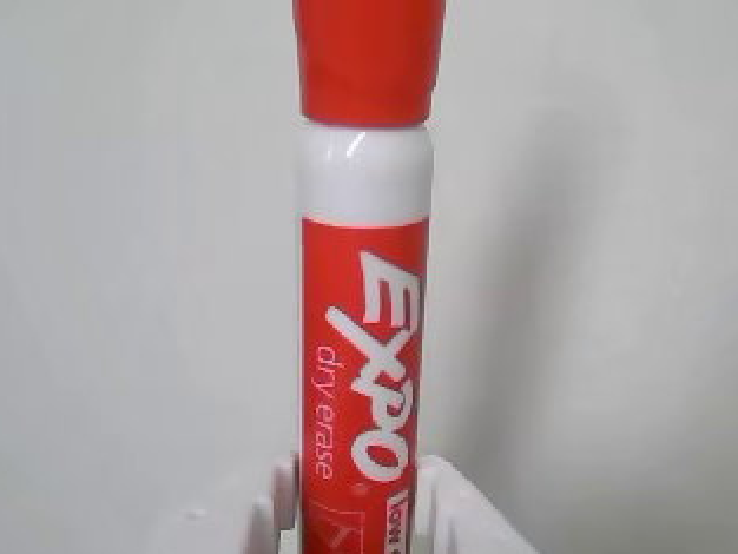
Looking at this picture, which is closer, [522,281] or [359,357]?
[359,357]

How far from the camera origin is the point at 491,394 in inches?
7.18

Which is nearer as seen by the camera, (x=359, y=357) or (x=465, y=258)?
(x=359, y=357)

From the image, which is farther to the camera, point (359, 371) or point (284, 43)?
point (284, 43)

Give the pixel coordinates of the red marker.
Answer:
[361,265]

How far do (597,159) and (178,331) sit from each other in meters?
0.102

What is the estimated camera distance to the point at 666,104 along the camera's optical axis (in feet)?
0.543

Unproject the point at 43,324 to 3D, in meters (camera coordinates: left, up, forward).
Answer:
(0.081, -0.012, 0.203)

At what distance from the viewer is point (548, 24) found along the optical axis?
0.168m

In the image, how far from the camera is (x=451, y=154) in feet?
0.576

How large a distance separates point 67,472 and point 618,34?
0.167m

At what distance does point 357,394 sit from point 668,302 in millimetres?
80

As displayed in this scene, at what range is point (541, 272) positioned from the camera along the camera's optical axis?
0.176 m

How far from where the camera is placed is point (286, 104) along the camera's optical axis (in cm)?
18.0

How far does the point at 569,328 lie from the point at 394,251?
7.1cm

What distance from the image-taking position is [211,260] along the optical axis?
19.1 centimetres

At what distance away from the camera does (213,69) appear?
0.182 m

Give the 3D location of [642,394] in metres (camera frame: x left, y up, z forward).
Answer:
(-0.059, -0.025, 0.175)
